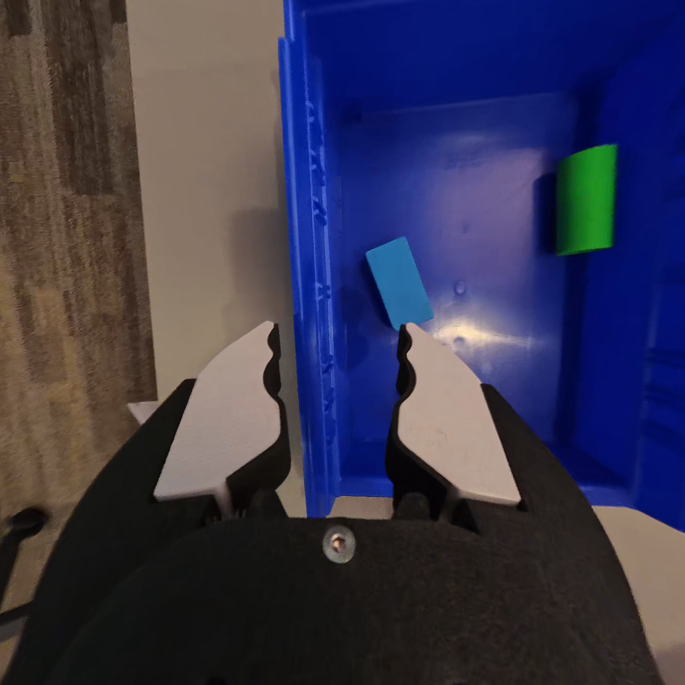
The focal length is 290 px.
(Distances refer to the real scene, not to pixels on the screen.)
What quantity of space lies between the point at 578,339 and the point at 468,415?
0.206 meters

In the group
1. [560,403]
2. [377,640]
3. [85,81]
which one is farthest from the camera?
[85,81]

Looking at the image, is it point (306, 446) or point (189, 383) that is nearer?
point (189, 383)

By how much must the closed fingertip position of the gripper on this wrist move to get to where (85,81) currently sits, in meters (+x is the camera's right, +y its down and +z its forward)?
(-0.844, -0.852, 0.801)

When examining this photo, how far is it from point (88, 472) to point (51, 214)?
1.003 meters

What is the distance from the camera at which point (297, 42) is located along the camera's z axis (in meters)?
0.137

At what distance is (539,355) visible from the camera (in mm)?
229

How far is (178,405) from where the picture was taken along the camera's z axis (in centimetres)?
8.1

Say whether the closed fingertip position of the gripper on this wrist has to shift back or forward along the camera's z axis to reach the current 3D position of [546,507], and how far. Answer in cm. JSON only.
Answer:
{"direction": "back", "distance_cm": 8.5}

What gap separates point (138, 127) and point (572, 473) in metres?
0.427

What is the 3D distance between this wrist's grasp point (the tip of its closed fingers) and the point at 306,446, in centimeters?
6.9

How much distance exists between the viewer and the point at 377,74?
18.1 cm

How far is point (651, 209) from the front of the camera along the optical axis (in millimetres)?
169

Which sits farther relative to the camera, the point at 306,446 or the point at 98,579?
the point at 306,446

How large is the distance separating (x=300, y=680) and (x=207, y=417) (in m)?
0.056

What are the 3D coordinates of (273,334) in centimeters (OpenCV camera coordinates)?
(-2.8, -0.3, 11.6)

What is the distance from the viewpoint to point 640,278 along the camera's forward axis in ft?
0.580

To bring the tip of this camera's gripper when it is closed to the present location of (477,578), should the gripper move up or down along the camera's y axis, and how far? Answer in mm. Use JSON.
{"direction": "down", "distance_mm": 45}

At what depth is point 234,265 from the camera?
0.245m

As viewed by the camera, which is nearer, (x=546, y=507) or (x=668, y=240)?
(x=546, y=507)

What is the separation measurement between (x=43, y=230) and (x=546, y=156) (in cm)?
151.1

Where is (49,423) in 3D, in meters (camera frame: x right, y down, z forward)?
(-1.192, 0.329, 1.168)

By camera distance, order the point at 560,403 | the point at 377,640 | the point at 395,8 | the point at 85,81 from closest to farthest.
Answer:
the point at 377,640 < the point at 395,8 < the point at 560,403 < the point at 85,81

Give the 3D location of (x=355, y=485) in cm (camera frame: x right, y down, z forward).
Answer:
(0.9, 10.4, 20.9)

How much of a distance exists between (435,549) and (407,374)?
0.179ft

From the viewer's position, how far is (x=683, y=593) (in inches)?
9.64

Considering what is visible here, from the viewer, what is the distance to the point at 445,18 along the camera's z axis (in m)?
0.148
